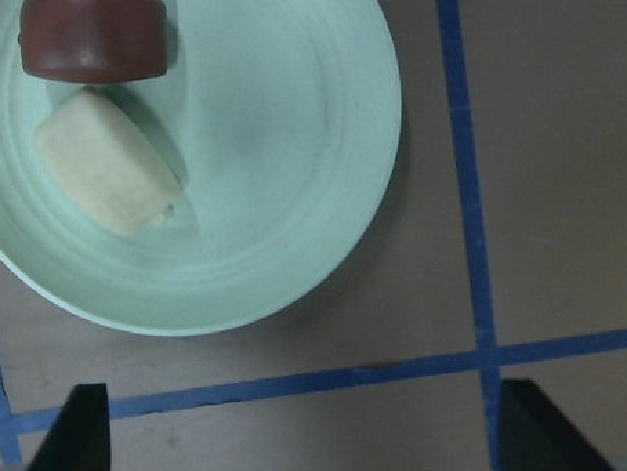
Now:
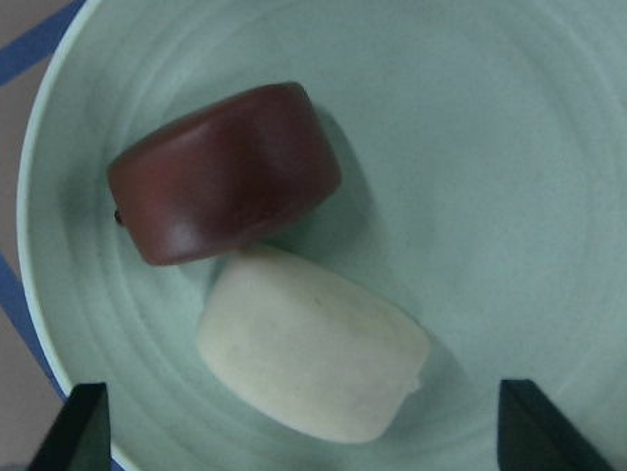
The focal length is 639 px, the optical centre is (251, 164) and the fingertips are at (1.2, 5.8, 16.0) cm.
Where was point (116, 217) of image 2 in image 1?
[18, 38]
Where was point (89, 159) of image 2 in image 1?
out of view
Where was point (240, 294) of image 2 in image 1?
[71, 110]
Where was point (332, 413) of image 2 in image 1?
[94, 197]
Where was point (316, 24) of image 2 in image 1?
out of view
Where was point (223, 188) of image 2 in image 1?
[85, 39]
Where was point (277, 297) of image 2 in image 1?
[91, 117]
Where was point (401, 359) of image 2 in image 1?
[148, 185]
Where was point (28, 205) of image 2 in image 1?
out of view
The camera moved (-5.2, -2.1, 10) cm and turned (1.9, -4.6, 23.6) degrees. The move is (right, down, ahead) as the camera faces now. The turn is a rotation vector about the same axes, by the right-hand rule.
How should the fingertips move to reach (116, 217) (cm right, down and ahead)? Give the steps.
Match in image 1: (18, 38)
Lens distortion: small
With the camera's turn undone = (18, 38) rotated by (-1.9, 4.6, -23.6) degrees = (49, 153)
Shift in x = 49 - 116 = -67 px
Pixels from centre = 49 - 251 = -202 px
Depth = (focal length × move right - pixels from centre × move ahead) / shift = (639 × (-5.2) - (-202) × 10) / (-67) = (-3322.8 - (-2020)) / (-67) = -1302.8 / (-67) = 19.4 cm
Right of the camera = (x - centre x) × depth / focal length = (116 - 251) × 19.4 / 639 = -4.1 cm
Down from the camera = (y - centre y) × depth / focal length = (217 - 164) × 19.4 / 639 = 1.6 cm
Offset = (right, down, depth) - fingertips = (-4.1, 1.6, 19.4) - (1.2, 5.8, 16.0) = (-5.3, -4.2, 3.4) cm
Between the fingers? no
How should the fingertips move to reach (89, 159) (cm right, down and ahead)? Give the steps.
Match in image 1: out of view, so can't triangulate
Depth by eye ≈ 19.1 cm
Right of the camera = (x - centre x) × depth / focal length = (89 - 251) × 19.1 / 639 = -4.8 cm
Down from the camera = (y - centre y) × depth / focal length = (159 - 164) × 19.1 / 639 = -0.1 cm
Offset = (right, down, depth) - fingertips = (-4.8, -0.1, 19.1) - (1.2, 5.8, 16.0) = (-6.0, -5.9, 3.1) cm
Between the fingers? no
